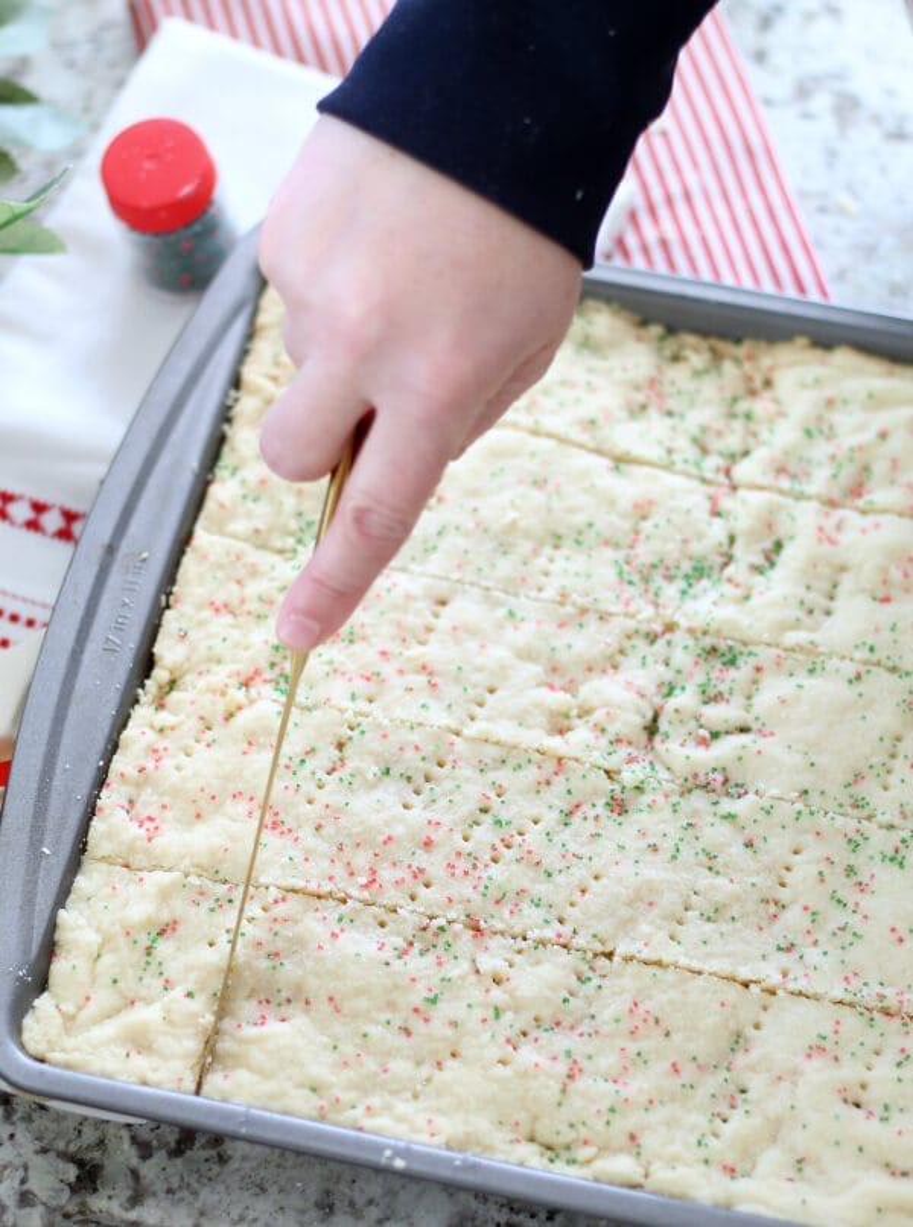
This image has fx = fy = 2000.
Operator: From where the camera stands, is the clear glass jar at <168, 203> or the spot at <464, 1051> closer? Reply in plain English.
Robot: Weighing the clear glass jar at <168, 203> against the spot at <464, 1051> for camera distance, the nearer is the spot at <464, 1051>.
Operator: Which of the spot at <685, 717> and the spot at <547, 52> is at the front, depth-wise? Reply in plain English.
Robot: Comparing the spot at <685, 717> with the spot at <547, 52>, the nearer to the camera is the spot at <547, 52>.
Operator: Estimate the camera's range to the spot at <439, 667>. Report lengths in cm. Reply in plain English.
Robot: Seen from the camera, the spot at <439, 667> lies at a depth of 65.6 centimetres.
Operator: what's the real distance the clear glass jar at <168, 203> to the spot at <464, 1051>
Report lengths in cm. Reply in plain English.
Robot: The vector from the clear glass jar at <168, 203> to the spot at <464, 1051> has a length of 31.6 centimetres.
